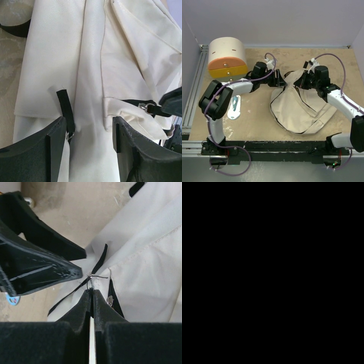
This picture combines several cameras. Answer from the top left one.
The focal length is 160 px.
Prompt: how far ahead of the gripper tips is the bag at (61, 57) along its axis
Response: The approach-axis offset between the TCP and the bag at (61, 57) is 6.6 cm.

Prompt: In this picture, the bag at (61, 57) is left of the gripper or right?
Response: Compared with the jaws, the bag at (61, 57) is off to the left.

